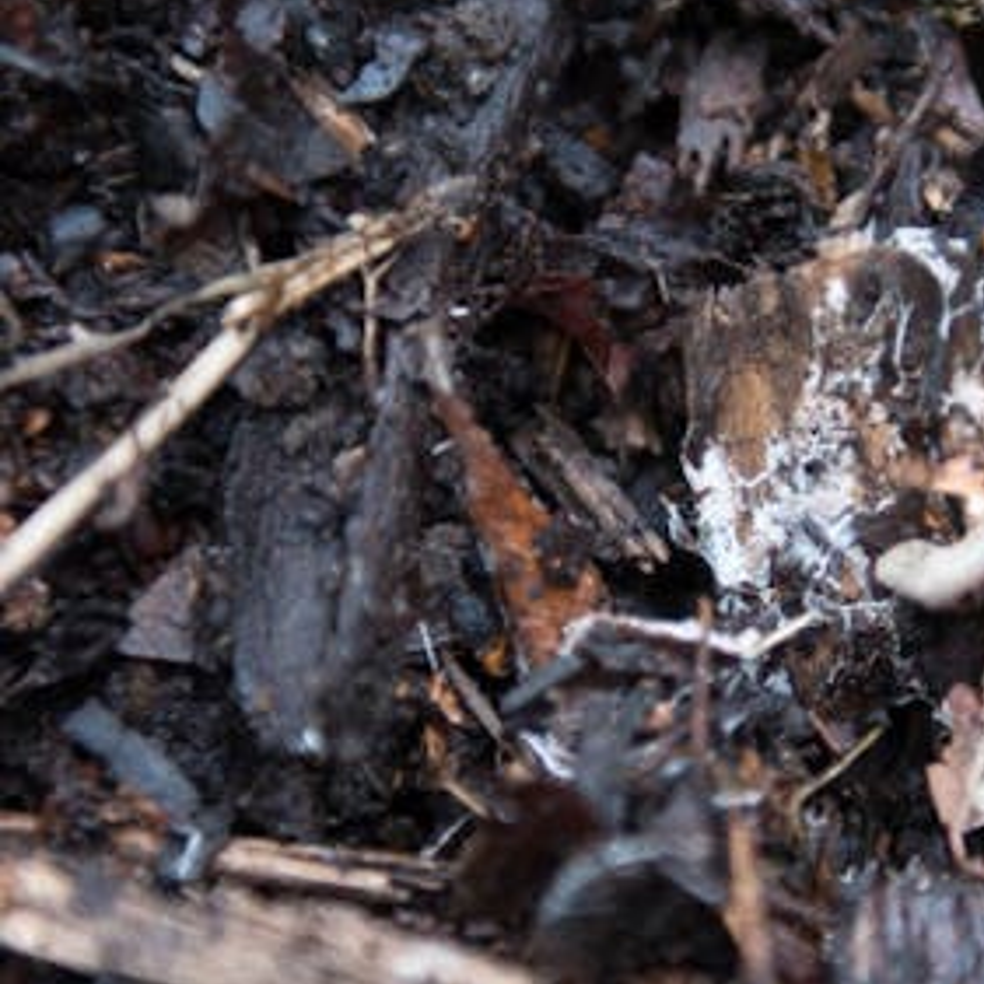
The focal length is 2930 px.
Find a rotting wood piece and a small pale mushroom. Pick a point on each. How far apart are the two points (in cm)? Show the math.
Rotting wood piece: at (835, 428), depth ≈ 23.9 cm
Small pale mushroom: at (978, 565), depth ≈ 22.7 cm
Difference across the image ≈ 1.6 cm
Depth difference = 23.9 - 22.7 = 1.2 cm
Total distance = sqrt(difference across the image^2 + depth difference^2) = sqrt(1.6^2 + 1.2^2) = 2.0 cm
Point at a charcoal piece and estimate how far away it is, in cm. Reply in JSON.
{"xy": [320, 569], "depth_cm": 23.1}
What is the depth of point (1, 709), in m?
0.23
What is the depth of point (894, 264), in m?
0.24
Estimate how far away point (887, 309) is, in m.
0.24
